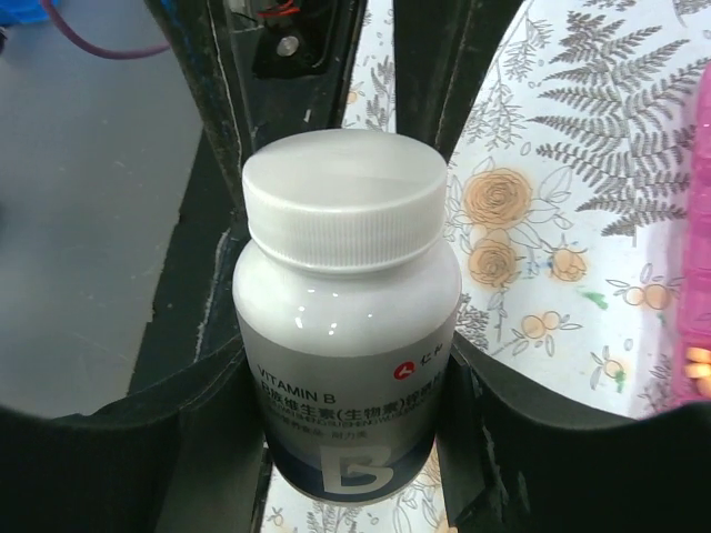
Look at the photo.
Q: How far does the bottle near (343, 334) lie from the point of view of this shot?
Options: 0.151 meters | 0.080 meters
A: 0.080 meters
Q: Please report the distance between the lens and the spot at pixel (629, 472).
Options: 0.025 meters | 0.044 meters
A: 0.044 meters
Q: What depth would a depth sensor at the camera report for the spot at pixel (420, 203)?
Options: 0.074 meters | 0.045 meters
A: 0.074 meters
